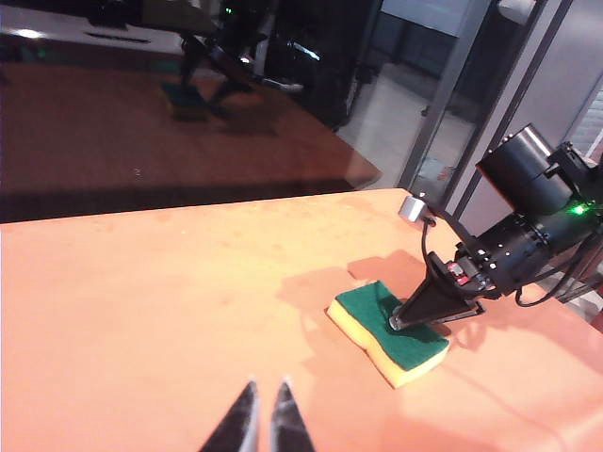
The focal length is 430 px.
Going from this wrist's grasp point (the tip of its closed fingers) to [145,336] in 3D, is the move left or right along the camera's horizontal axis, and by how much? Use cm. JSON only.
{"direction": "left", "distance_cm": 13.3}

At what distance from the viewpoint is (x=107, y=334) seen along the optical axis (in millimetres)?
365

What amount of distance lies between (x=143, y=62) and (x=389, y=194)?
2.033 ft

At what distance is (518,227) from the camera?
1.244 ft

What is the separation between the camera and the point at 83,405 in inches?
12.22

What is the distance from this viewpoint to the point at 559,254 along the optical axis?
1.245 ft

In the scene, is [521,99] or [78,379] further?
[521,99]

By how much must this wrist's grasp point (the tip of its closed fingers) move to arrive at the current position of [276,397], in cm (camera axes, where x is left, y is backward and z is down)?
(1.8, -26.0, 10.3)

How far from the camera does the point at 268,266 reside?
49.7 cm

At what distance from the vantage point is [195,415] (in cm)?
32.5

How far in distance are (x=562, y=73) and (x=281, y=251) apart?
67.2cm

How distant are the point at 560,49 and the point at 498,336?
0.598 metres

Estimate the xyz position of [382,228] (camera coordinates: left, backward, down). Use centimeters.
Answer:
(-10.9, -64.2, 0.2)

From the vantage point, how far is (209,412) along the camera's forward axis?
0.329 metres

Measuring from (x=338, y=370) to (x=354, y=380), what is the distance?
0.056ft

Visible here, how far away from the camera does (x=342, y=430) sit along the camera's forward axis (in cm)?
34.5

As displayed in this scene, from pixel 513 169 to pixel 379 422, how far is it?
24.5cm

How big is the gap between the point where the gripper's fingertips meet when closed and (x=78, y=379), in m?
0.295

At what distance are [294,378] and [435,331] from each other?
155 millimetres

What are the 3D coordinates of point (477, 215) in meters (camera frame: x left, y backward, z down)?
(-0.377, -0.966, -0.027)

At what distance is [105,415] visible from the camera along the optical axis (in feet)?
1.011

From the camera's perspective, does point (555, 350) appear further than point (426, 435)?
Yes

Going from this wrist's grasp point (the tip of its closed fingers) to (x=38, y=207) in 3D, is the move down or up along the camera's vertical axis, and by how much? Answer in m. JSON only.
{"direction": "up", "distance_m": 0.060}

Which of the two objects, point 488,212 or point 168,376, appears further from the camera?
point 488,212

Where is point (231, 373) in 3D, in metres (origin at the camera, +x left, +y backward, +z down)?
(0.067, -0.364, 0.124)

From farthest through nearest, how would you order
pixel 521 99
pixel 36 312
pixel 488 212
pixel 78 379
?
pixel 488 212 > pixel 521 99 > pixel 36 312 > pixel 78 379

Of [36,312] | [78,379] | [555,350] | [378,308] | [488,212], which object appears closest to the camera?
[78,379]
